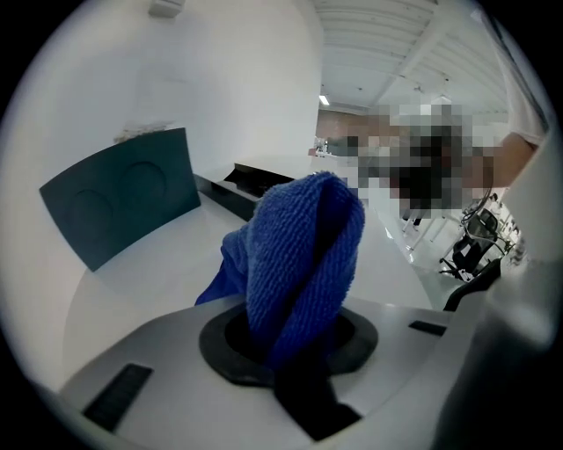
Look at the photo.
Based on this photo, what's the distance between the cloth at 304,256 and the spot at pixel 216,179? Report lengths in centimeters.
~39.9 centimeters
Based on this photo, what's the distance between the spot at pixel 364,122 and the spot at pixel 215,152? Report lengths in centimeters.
~526.2 centimeters
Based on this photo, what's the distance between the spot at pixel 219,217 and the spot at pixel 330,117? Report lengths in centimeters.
~549.6 centimeters
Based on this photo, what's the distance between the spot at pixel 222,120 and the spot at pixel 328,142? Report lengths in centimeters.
~342.5 centimeters
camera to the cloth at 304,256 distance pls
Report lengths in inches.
~2.2 inches
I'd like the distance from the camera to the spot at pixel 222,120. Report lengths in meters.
~0.396 meters
